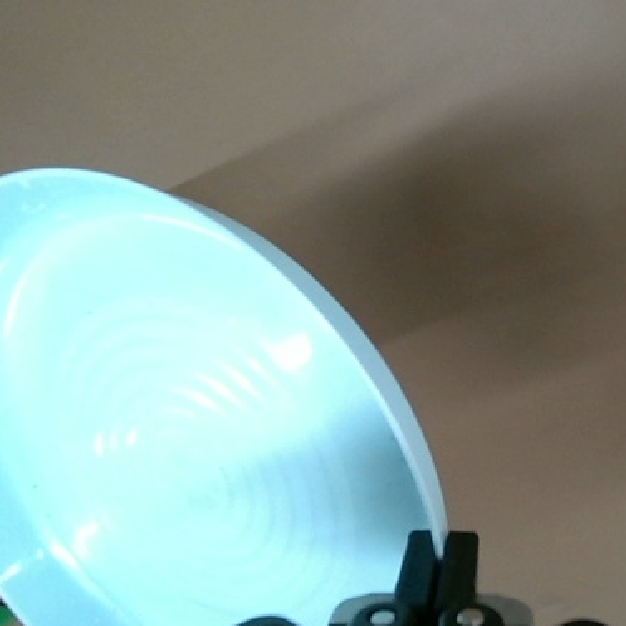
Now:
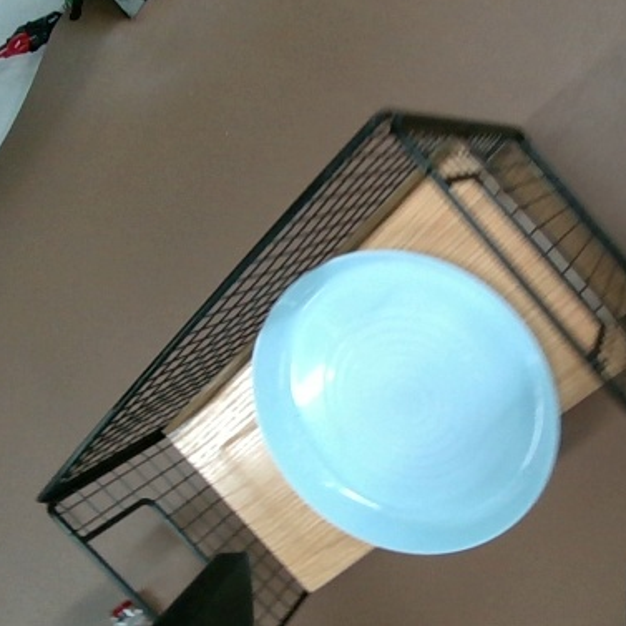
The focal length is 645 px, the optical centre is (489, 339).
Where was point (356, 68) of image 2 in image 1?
[2, 92]
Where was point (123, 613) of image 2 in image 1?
out of view
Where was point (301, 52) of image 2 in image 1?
out of view
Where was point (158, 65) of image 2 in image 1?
out of view
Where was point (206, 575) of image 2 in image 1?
on the gripper
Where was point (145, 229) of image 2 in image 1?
out of view
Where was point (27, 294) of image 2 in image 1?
out of view
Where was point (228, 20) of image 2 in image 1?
out of view
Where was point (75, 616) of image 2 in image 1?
out of view
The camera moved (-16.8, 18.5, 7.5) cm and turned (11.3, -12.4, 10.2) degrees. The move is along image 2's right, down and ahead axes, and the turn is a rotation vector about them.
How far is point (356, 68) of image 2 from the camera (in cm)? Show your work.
Same point in image 1: (2, 92)
Lens distortion: too large to triangulate
Estimated depth ≈ 49.3 cm
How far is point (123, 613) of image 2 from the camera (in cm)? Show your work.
Same point in image 1: out of view, so can't triangulate
Estimated depth ≈ 72.3 cm
